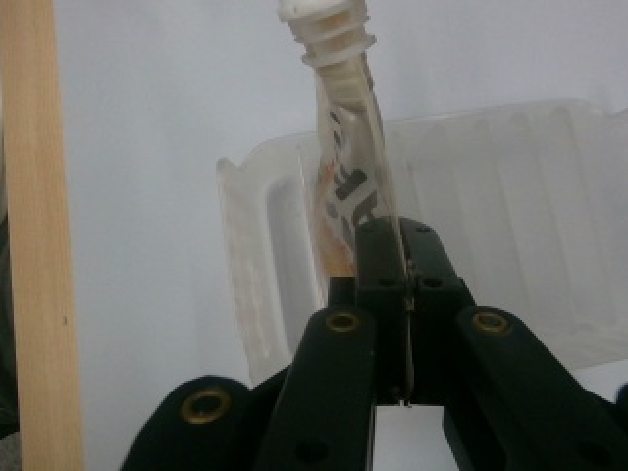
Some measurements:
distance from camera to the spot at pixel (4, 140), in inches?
Approximately 12.7 in.

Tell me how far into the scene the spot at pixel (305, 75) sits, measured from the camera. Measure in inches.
That's 12.1 in.

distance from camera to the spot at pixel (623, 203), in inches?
Estimated at 9.5 in.

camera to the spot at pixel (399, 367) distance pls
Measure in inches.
I'd say 3.1 in.

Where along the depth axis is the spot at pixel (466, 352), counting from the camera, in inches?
About 2.7 in from the camera.

